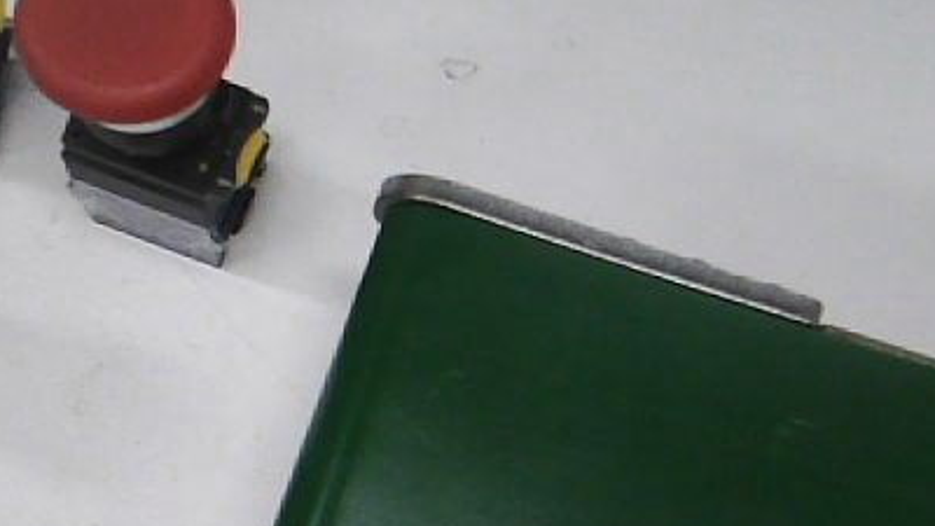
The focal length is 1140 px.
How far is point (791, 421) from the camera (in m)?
0.198
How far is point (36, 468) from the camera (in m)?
0.254
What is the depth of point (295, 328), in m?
0.267
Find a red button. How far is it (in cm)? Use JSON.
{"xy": [125, 17], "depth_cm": 20.1}
